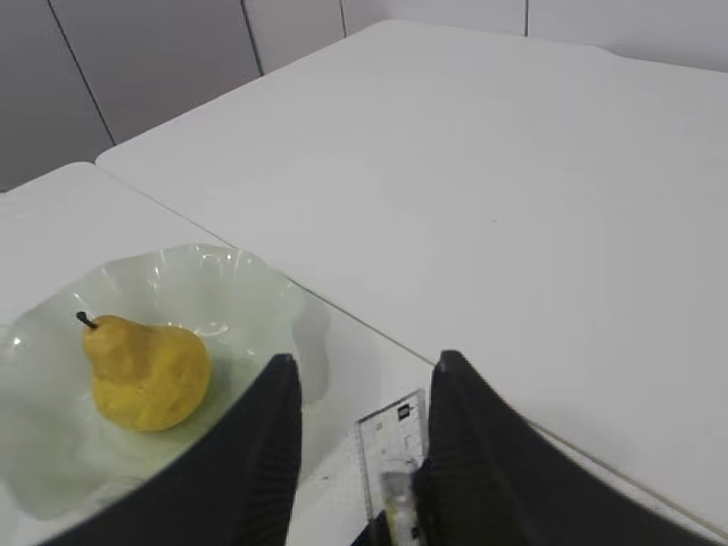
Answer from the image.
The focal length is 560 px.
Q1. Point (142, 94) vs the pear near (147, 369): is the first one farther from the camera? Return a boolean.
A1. True

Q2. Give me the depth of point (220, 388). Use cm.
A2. About 41.0 centimetres.

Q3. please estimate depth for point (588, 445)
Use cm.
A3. About 33.5 centimetres.

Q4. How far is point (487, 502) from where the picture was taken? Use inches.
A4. About 2.9 inches.

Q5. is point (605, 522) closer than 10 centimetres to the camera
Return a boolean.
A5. True

